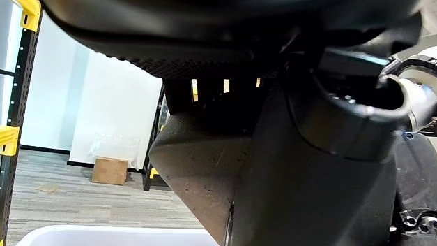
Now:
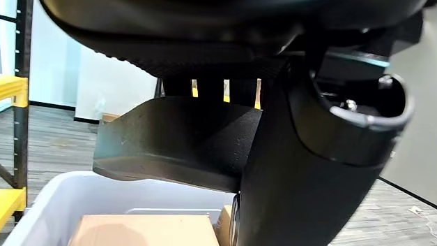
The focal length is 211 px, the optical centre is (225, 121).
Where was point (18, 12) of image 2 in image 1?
[17, 67]
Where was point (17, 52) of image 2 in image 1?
[11, 103]
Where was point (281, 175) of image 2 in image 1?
on the gripper
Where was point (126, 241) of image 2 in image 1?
out of view
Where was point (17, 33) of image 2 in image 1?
[14, 85]
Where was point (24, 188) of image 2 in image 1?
[1, 241]
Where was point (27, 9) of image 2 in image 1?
[27, 64]
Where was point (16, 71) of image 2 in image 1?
[8, 121]
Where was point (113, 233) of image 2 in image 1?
out of view
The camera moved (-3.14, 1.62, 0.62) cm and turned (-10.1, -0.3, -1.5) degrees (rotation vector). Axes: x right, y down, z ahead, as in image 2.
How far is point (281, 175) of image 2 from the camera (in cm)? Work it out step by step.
Match in image 1: it moves with the camera, so can't triangulate
Depth ≈ 6.8 cm
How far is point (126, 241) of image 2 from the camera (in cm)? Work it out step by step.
Match in image 1: out of view, so can't triangulate
Depth ≈ 39.8 cm
